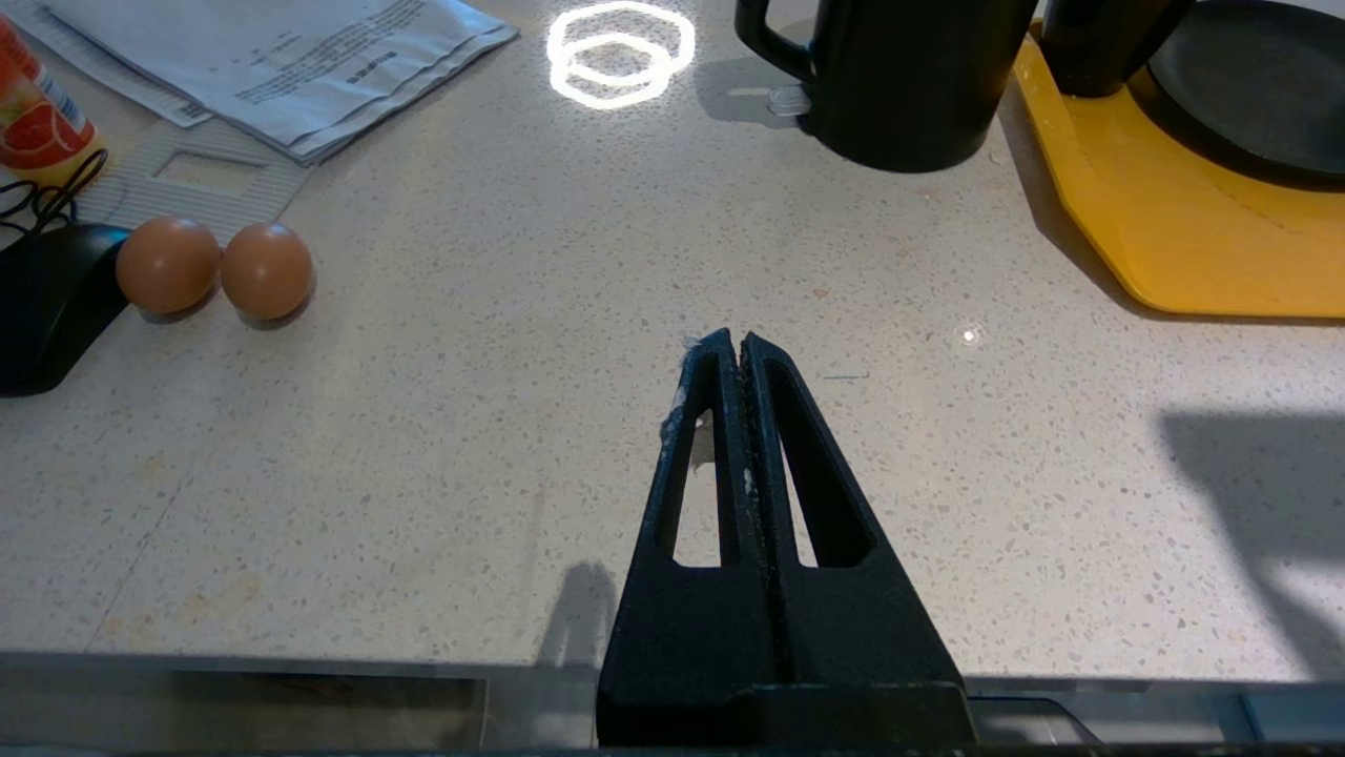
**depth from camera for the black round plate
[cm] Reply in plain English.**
The depth is 50.9cm.

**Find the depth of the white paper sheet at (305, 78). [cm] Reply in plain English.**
Somewhere near 50.2cm.

